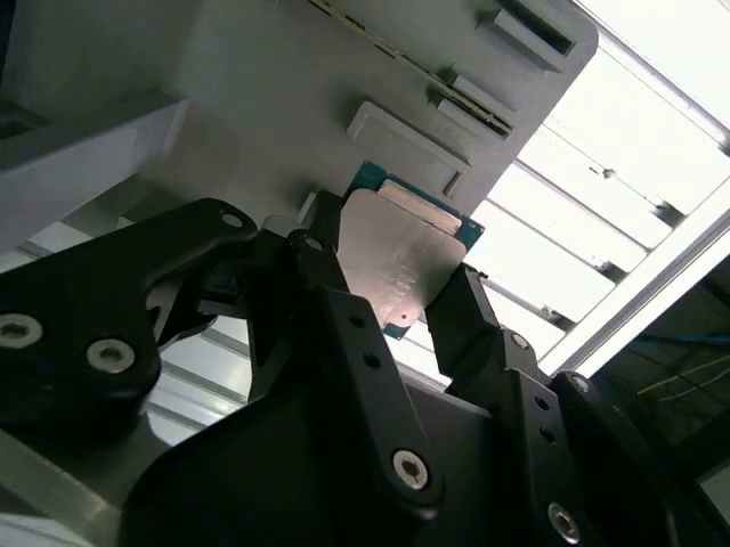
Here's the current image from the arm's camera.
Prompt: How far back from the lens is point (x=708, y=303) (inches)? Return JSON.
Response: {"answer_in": 44.8}

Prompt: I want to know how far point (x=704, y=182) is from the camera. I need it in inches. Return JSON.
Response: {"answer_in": 8.7}

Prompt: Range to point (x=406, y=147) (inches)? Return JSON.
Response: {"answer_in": 7.9}

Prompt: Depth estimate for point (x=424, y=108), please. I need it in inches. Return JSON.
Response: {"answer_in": 7.9}

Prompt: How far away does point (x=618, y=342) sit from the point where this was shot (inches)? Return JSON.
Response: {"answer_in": 10.5}

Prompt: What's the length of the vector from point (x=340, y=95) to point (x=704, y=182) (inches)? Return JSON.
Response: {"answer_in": 7.3}

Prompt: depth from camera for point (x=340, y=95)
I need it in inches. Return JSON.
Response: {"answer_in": 7.8}

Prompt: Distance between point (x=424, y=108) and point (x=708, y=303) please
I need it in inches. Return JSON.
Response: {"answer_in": 50.3}

